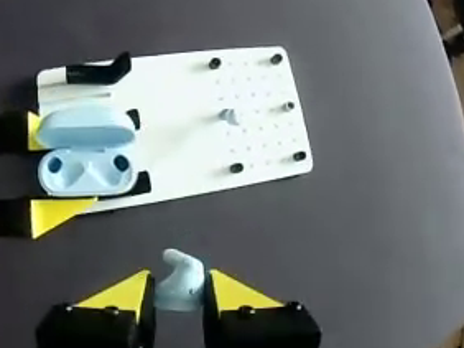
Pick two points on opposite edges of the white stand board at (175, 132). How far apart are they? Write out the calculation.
Physical size: about 15.7 cm
Edges: (162, 56), (187, 196)
Apparent size = sqrt((187 - 162)^2 + (196 - 56)^2) = 142 px
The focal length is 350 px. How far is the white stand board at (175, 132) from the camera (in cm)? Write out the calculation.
Distance = focal length * physical size / apparent size = 350 * 15.7 / 142 = 38.7 cm
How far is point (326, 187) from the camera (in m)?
0.404
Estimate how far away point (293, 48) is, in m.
0.429
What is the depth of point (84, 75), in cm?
33.8
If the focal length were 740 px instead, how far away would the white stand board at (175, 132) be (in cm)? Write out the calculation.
Distance = focal length * physical size / apparent size = 740 * 15.7 / 142 = 81.8 cm
